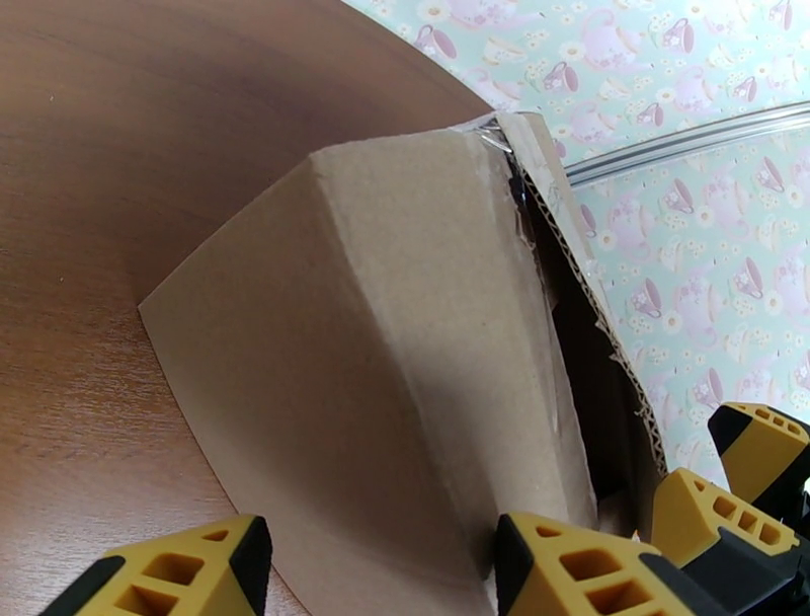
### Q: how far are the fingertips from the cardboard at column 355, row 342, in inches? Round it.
roughly 2 in

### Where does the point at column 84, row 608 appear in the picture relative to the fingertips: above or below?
below

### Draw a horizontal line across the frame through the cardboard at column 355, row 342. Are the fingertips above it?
no

